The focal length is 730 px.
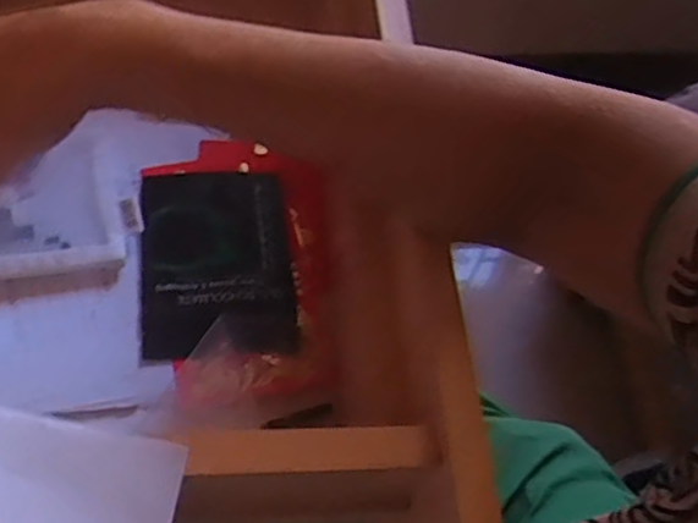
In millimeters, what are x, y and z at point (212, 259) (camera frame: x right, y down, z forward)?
(-82, -1, 432)

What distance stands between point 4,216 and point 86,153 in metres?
0.07

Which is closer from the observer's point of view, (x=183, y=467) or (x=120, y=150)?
(x=183, y=467)

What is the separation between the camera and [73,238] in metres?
0.42

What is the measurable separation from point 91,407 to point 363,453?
0.17 meters

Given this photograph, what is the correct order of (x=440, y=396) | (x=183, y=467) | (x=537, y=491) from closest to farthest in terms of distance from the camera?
(x=183, y=467) → (x=440, y=396) → (x=537, y=491)

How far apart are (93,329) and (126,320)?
0.062ft

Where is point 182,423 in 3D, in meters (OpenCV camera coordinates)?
(-0.090, 0.087, 0.387)

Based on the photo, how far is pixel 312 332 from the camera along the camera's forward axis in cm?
43.0

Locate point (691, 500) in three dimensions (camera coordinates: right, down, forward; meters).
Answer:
(0.140, 0.098, 0.305)

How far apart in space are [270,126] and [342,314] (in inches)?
5.35

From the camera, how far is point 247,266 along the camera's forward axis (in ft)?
1.43

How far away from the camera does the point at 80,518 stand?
0.24m

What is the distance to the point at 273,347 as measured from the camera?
42.0cm

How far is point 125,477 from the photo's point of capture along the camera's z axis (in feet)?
0.85

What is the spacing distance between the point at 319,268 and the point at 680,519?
244 millimetres

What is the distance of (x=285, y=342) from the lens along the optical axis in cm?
42.3

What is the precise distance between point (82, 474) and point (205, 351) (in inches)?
6.27

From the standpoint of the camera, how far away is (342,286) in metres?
0.42

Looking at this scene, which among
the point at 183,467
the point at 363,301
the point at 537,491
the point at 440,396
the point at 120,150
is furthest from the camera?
the point at 537,491

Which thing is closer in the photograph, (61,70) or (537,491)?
(61,70)

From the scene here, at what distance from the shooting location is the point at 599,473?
0.54 m

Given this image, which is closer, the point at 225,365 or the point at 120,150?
the point at 225,365
